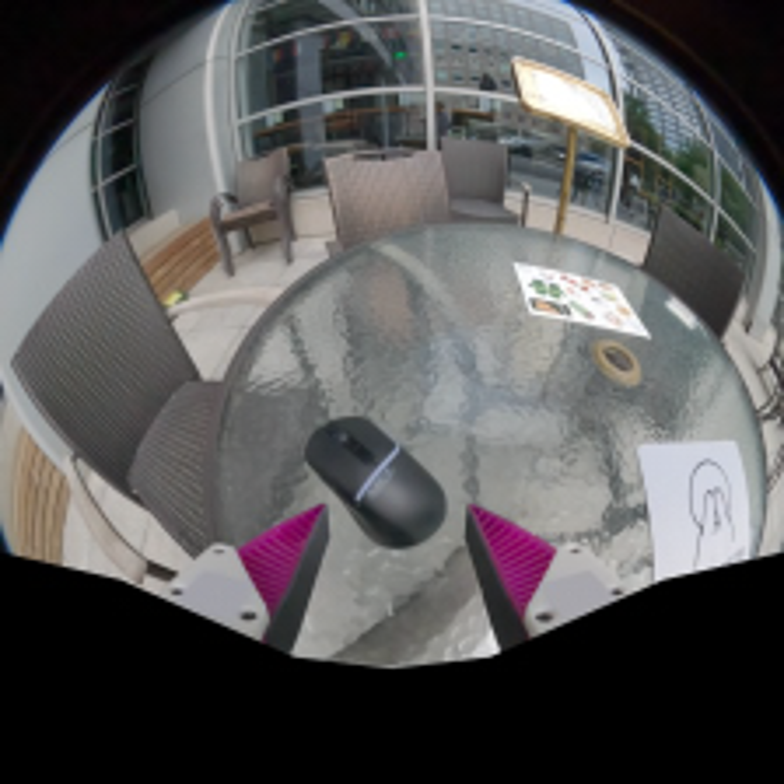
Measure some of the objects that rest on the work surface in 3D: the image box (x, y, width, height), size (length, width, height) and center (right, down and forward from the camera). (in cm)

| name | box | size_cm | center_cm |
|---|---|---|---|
| black computer mouse | [304, 416, 144, 134] | [10.6, 5.4, 4.4] | [-1.3, 6.3, 20.6] |

